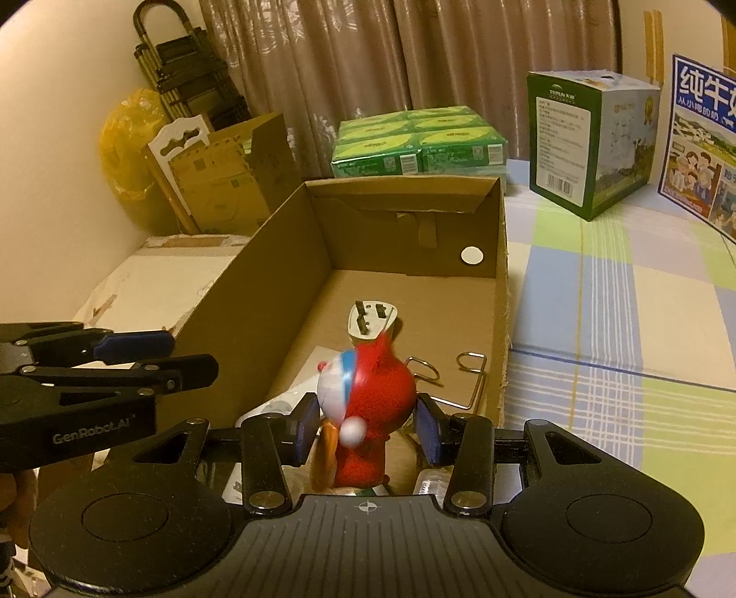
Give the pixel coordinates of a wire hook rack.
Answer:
(480,386)

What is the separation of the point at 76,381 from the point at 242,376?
0.642 feet

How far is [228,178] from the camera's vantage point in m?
1.028

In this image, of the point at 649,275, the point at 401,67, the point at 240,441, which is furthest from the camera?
the point at 401,67

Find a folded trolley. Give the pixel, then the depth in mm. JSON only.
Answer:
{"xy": [184, 69], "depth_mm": 1194}

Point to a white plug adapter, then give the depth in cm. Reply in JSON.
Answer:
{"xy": [370, 318], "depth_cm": 34.0}

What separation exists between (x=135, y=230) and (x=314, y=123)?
3.328ft

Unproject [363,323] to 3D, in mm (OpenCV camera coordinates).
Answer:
(-4, 6, 336)

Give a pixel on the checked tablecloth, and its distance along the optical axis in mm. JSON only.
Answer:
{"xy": [621, 322], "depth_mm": 296}

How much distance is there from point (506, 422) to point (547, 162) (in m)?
0.391

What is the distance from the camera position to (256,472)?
0.066m

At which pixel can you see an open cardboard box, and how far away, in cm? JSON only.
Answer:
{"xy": [276, 258], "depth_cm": 32.5}

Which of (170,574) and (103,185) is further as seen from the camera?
(103,185)

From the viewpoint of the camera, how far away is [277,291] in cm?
33.2

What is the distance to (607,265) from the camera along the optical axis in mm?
355

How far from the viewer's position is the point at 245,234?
1198 millimetres

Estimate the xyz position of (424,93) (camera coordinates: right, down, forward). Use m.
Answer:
(0.225, -0.898, 1.154)

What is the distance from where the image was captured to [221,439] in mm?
84

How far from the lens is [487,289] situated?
36.5 centimetres

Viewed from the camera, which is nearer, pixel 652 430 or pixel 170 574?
pixel 170 574

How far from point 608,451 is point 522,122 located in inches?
53.05

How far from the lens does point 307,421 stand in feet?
0.357
